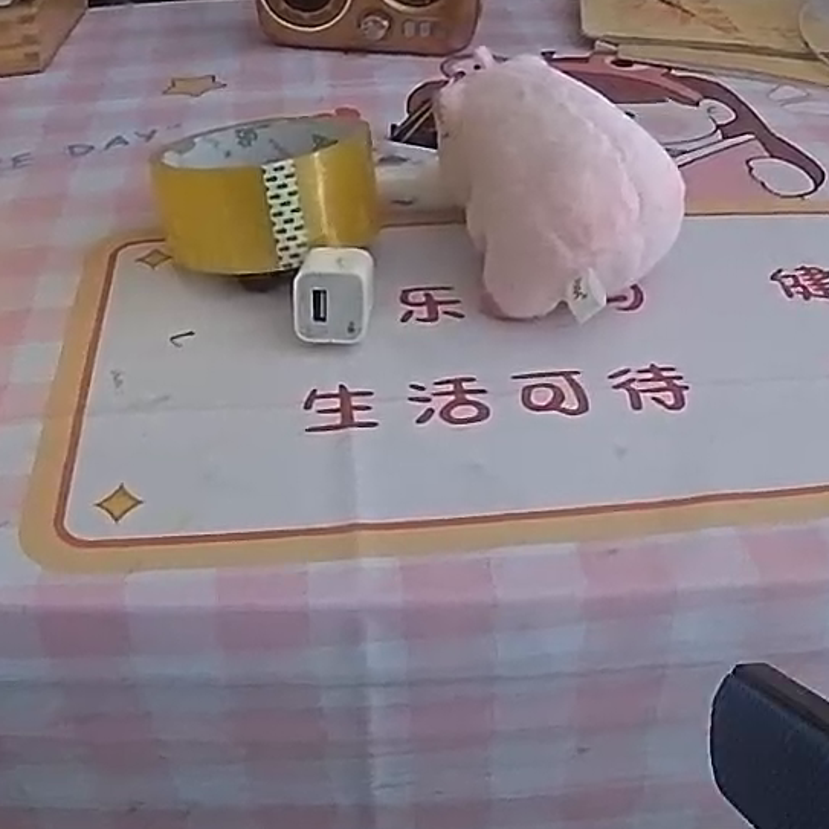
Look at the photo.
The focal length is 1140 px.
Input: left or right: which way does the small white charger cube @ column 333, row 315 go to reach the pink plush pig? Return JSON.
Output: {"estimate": "right"}
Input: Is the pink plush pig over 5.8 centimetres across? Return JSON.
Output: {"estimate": true}
